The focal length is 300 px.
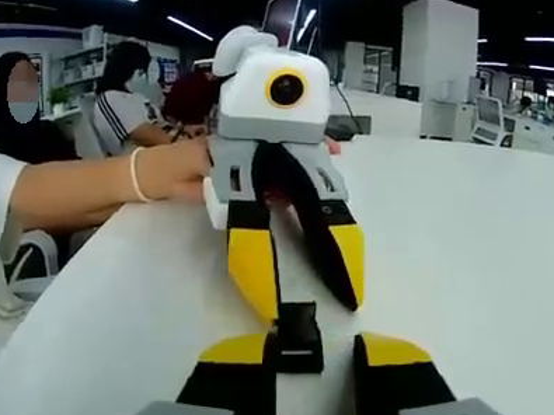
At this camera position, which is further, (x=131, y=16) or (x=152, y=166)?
(x=131, y=16)

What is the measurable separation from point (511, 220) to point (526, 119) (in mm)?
2750

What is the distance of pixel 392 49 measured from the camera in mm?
4713

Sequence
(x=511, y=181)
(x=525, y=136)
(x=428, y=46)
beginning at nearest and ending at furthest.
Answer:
(x=511, y=181) < (x=525, y=136) < (x=428, y=46)

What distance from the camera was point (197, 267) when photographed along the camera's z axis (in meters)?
0.196

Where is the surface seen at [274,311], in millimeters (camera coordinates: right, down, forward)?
(-2, 51, 137)

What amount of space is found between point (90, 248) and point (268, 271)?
0.546 ft

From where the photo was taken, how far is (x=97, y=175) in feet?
0.904

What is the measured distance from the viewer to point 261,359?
0.089 metres

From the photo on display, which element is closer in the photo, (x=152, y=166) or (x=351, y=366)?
(x=351, y=366)

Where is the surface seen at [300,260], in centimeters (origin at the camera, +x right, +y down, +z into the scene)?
(1.6, 3.6, 20.1)

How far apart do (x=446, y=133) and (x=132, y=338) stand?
4.370 metres

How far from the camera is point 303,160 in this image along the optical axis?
20.3 centimetres

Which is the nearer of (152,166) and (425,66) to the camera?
(152,166)

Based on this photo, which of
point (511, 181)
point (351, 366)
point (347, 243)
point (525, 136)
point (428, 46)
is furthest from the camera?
point (428, 46)

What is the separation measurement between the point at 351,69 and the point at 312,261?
559.0cm

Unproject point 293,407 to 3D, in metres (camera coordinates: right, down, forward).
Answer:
(0.004, 0.083, 0.102)

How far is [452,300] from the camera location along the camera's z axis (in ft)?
0.503

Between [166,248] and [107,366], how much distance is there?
111 mm

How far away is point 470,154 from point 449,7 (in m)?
4.563

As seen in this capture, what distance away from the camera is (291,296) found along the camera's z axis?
0.166 meters

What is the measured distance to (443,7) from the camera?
125.05 inches

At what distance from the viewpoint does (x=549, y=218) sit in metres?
0.246
